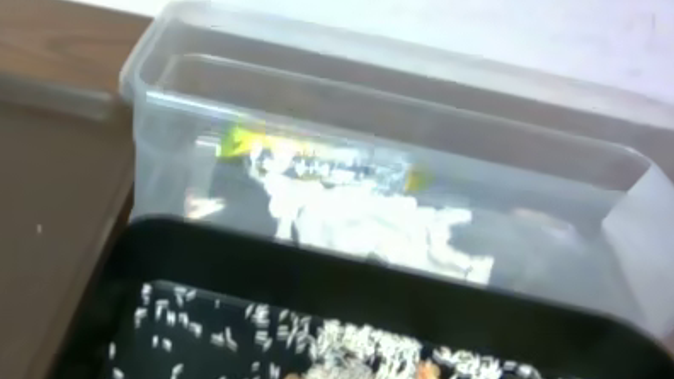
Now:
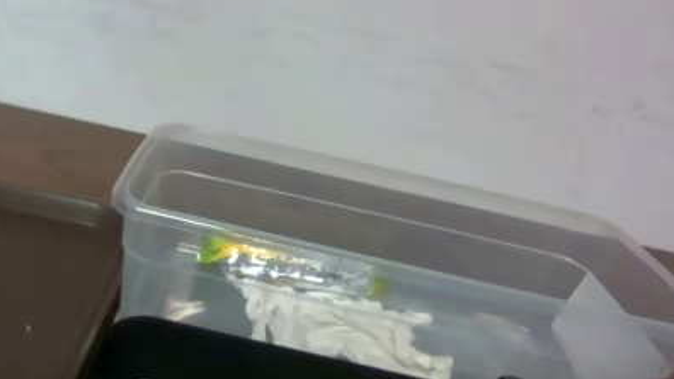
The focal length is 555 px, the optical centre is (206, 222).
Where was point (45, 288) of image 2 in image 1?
[54, 186]
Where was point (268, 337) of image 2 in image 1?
[293, 235]
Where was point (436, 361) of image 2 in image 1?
[475, 261]
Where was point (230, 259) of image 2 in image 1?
[252, 153]
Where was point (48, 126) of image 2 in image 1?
[53, 11]
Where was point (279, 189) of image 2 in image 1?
[307, 74]
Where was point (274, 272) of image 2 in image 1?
[301, 167]
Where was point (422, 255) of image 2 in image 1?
[463, 148]
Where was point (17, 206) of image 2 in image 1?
[23, 99]
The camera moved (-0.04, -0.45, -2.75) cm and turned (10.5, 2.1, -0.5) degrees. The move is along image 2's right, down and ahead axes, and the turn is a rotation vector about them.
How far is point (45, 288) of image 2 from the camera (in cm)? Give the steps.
In image 1: (54, 186)
Lens distortion: small
Corrected for the turn = (54, 186) rotated by (-10.5, -2.1, 0.5) degrees = (31, 287)
Shift in x = 31 - 45 = -14 px
Pixels from centre = 31 - 206 = -175 px
Depth = (focal length × move right - pixels from centre × move ahead) / shift = (555 × (-0.04) - (-175) × (-2.75)) / (-14) = (-22.2 - 481.25) / (-14) = -503.45 / (-14) = 36.0 cm
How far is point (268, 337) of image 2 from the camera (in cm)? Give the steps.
In image 1: (293, 235)
Lens distortion: small
Corrected for the turn = (293, 235) rotated by (-10.5, -2.1, 0.5) degrees = (273, 339)
Shift in x = 273 - 268 = 5 px, too small to triangulate
Depth by eye ≈ 33.0 cm
